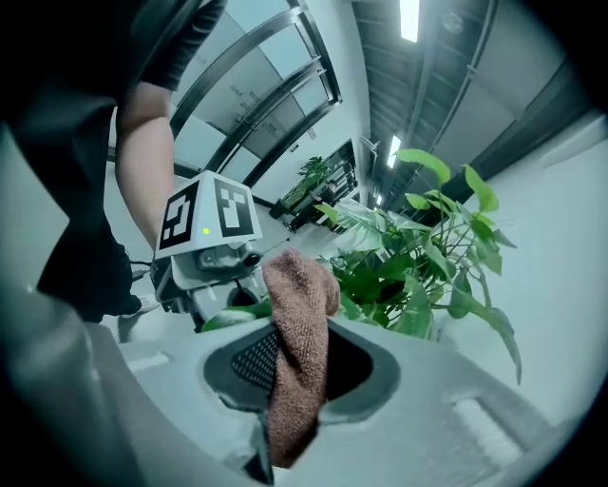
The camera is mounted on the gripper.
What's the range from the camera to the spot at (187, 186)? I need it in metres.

0.097 m

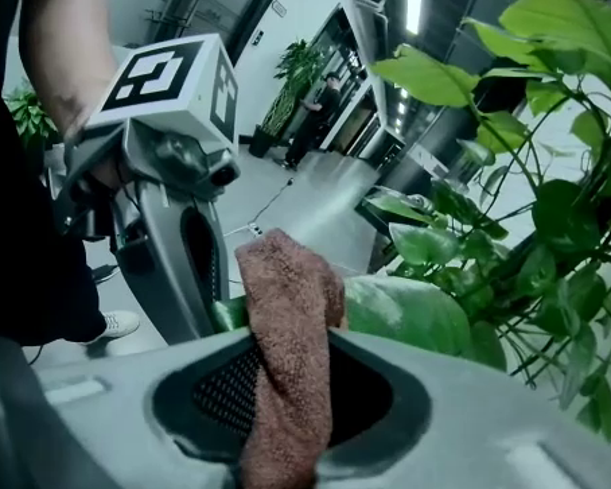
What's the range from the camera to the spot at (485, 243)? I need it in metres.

0.229 m

